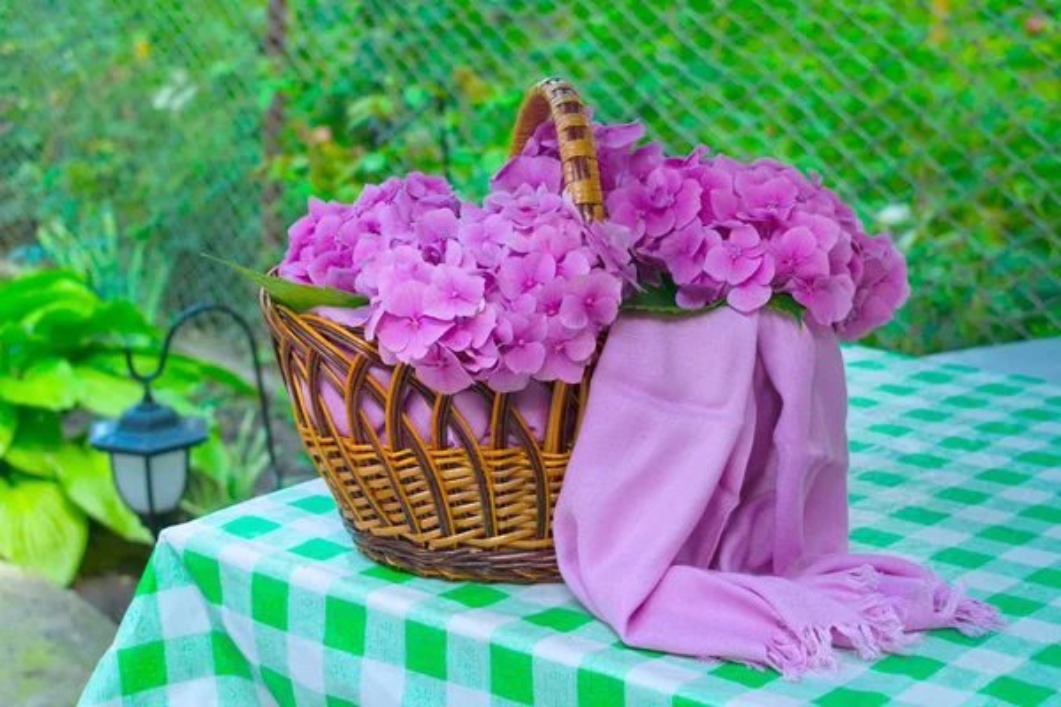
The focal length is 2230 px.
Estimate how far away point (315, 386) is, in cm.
141.7
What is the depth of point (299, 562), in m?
1.480
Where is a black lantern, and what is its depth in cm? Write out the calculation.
Position in the image: (163, 437)
Endpoints: (128, 504), (232, 310)
Size in pixels = sqrt((232 - 128)**2 + (504 - 310)**2) = 220 px
Actual size ~ 24.5 cm
Distance from the camera = focal length * actual size / size in pixels = 2230 * 24.5 / 220 = 248.3 cm
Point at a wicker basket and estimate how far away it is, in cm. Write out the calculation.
Position in the image: (446, 467)
Endpoints: (404, 566), (541, 82)
Size in pixels = sqrt((541 - 404)**2 + (566 - 82)**2) = 503 px
Actual size ~ 31.8 cm
Distance from the camera = focal length * actual size / size in pixels = 2230 * 31.8 / 503 = 141.0 cm
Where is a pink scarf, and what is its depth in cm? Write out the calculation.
Position in the image: (732, 502)
Endpoints: (605, 347), (867, 658)
Size in pixels = sqrt((867 - 605)**2 + (658 - 347)**2) = 407 px
Actual size ~ 25.2 cm
Distance from the camera = focal length * actual size / size in pixels = 2230 * 25.2 / 407 = 138.1 cm
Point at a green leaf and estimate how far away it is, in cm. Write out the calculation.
Position in the image: (297, 290)
Endpoints: (204, 257), (365, 304)
Size in pixels = sqrt((365 - 204)**2 + (304 - 257)**2) = 168 px
Actual size ~ 10.5 cm
Distance from the camera = focal length * actual size / size in pixels = 2230 * 10.5 / 168 = 139.4 cm
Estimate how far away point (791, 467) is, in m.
1.392
